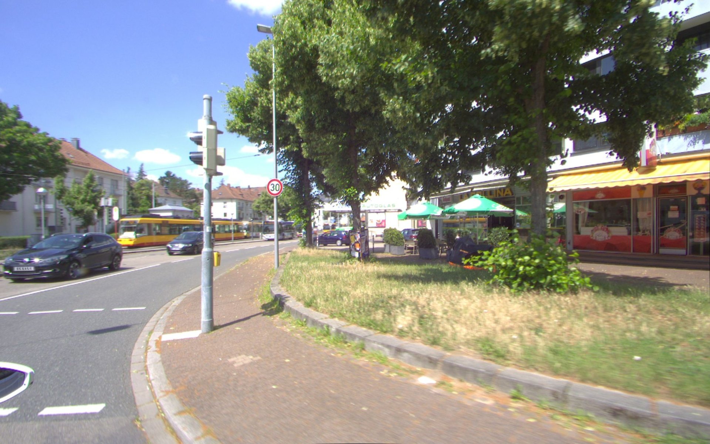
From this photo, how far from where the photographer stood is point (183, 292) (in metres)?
9.03

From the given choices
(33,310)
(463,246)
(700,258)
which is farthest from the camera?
(700,258)

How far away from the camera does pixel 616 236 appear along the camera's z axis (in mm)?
14700

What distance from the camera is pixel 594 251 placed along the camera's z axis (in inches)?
608

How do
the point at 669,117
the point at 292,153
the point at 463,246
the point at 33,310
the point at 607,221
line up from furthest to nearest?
the point at 292,153
the point at 607,221
the point at 463,246
the point at 33,310
the point at 669,117

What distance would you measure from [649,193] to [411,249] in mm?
13378

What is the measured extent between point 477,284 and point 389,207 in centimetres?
3235

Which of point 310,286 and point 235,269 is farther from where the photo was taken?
point 235,269

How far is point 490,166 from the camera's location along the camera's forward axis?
7.76 m

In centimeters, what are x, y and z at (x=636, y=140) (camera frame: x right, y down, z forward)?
(566, -172, 732)

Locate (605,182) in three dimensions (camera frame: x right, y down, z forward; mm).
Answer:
(8689, -1524, 12588)

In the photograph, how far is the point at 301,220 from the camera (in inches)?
822

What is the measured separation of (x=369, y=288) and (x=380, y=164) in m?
7.97

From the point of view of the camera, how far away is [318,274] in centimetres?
857

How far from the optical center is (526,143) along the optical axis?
21.6ft

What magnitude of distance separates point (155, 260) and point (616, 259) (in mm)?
21248

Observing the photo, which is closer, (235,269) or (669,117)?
(669,117)

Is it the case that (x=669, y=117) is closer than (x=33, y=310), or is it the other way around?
(x=669, y=117)

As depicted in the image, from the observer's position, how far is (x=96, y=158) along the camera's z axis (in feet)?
180

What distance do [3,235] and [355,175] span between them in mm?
42937

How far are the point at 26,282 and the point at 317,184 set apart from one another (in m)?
13.8

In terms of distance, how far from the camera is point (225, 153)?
209 inches

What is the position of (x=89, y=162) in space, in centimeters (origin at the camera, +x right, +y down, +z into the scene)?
(-3795, -913, 5186)
